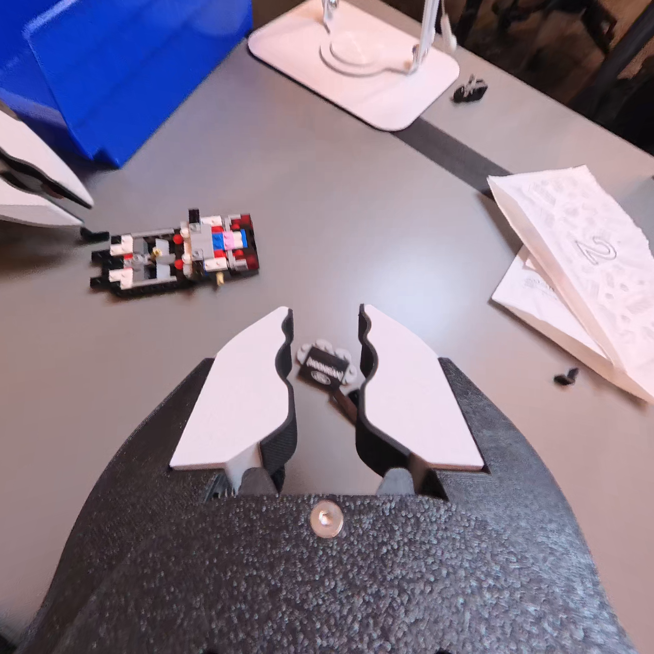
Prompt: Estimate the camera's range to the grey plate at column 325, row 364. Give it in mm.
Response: 203

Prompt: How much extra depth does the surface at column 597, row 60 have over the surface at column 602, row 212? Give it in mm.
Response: 1294

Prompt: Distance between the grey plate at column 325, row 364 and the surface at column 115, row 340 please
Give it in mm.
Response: 159

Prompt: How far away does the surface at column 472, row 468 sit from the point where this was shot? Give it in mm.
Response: 62

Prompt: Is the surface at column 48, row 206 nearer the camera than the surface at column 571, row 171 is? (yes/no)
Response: yes

